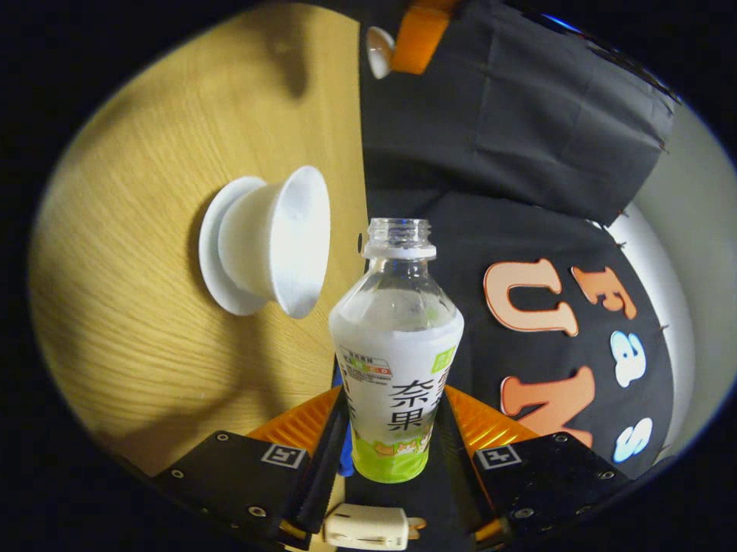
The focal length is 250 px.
The estimated depth of pixel <476, 227> from the camera is 73.1 cm.
For pixel <569, 266> versus pixel <424, 407>, closer to the camera is pixel <424, 407>.
The camera sees pixel <474, 231> at a depth of 71.9 cm.
Seen from the camera, pixel <521, 237> lies at a depth of 70.3 cm.
The straight-line distance between pixel <569, 266> and pixel <424, 407> is 83.8 cm.
The camera sees pixel <497, 133> at a depth of 64.0 cm.
